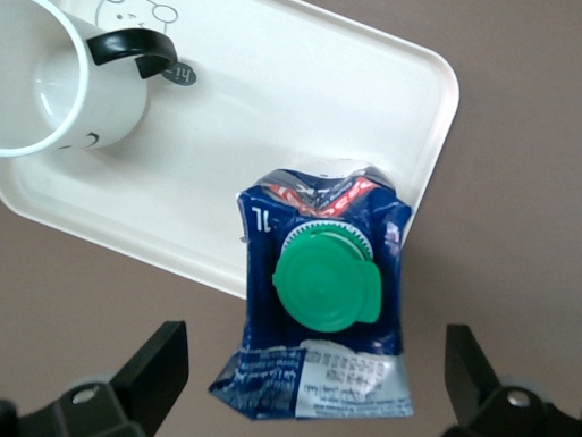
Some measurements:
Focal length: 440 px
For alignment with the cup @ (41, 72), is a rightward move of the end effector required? no
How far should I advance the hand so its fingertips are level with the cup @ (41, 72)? 17.7 centimetres
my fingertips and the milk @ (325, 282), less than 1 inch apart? no
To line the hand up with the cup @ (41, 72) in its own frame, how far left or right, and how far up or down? left by 21.7 centimetres, up by 11.7 centimetres
